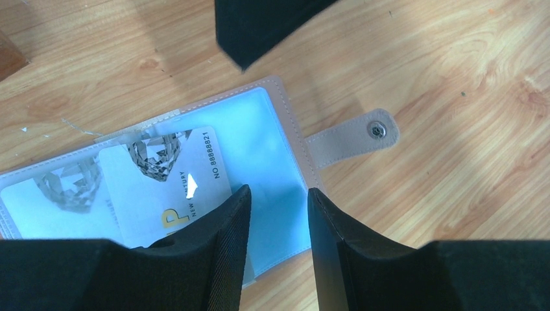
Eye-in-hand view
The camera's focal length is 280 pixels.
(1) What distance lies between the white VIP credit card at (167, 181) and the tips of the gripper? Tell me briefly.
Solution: 2.2 inches in a straight line.
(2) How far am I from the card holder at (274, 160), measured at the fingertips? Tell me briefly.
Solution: 0.7 inches, roughly.
